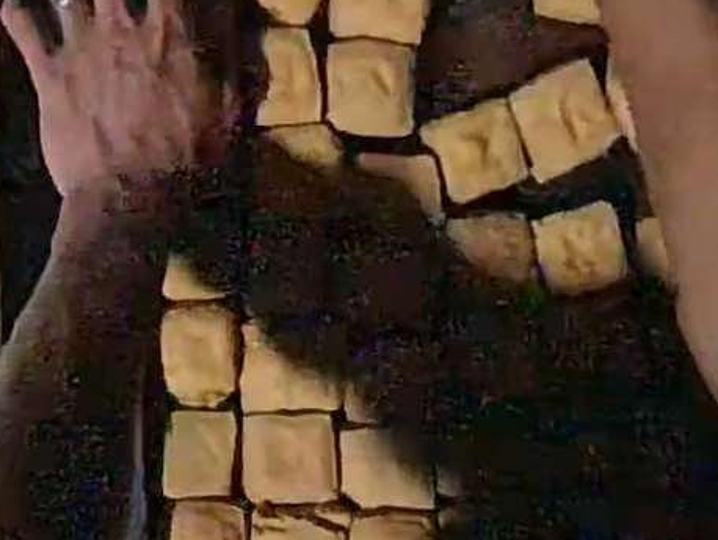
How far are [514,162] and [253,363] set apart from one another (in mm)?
182

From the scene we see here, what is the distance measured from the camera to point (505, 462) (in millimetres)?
523

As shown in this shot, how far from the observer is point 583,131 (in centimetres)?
54.3

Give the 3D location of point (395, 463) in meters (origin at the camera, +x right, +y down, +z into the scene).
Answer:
(0.020, 0.107, 0.522)

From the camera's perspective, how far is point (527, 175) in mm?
540

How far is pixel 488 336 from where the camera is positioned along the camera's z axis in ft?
1.75

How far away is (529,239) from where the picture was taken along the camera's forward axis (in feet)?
1.76

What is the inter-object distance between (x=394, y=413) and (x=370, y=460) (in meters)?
0.03

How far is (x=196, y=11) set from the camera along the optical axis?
48.1 centimetres

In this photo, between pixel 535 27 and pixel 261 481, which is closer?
pixel 261 481

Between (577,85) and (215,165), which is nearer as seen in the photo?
(215,165)

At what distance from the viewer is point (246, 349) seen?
1.648 ft

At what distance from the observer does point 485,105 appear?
533 mm

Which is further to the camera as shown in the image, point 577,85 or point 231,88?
point 577,85

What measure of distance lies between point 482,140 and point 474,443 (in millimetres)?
166

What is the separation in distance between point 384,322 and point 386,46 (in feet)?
0.49

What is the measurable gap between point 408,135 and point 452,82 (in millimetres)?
52

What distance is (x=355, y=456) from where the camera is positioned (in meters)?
0.52

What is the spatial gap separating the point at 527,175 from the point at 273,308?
0.16 metres

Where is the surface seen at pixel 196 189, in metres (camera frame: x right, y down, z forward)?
(-0.085, -0.042, 0.488)

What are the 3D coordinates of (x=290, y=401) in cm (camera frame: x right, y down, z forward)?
(-3.7, 7.1, 51.1)
